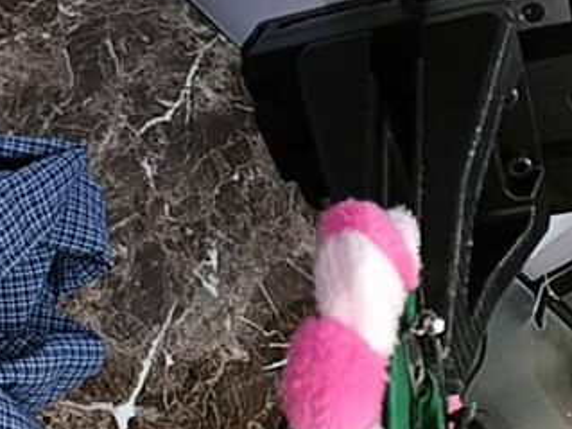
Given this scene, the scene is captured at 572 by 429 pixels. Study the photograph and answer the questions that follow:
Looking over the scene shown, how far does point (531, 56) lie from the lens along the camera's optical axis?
145 millimetres

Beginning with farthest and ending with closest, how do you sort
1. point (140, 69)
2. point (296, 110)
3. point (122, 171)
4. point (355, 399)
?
point (140, 69)
point (122, 171)
point (296, 110)
point (355, 399)

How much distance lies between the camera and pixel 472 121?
11.7 centimetres

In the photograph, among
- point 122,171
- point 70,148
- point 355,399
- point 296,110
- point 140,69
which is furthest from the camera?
point 140,69

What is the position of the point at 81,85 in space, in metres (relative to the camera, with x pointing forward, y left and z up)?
(0.510, 0.180, 0.107)

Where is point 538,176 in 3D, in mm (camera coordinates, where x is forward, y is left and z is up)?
(149, -65, 9)

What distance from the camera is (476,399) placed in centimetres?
63.6

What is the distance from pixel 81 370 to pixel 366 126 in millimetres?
283

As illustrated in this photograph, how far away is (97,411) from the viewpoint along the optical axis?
387 mm

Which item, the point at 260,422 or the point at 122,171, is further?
the point at 122,171

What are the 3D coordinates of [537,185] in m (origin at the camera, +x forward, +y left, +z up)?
(0.149, -0.064, 0.006)

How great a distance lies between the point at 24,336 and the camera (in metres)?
0.338

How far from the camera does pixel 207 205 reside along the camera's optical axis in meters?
0.541

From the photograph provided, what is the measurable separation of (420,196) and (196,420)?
0.363 metres

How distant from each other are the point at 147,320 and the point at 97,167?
0.422 ft

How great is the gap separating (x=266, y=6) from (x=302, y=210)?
10.40 inches

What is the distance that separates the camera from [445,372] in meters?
0.101

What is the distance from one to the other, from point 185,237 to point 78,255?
0.131 m

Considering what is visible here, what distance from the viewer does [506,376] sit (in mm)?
693

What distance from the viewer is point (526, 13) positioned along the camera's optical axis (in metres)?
0.145

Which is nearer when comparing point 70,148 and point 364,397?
point 364,397

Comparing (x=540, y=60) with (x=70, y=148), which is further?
(x=70, y=148)

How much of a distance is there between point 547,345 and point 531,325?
0.040m
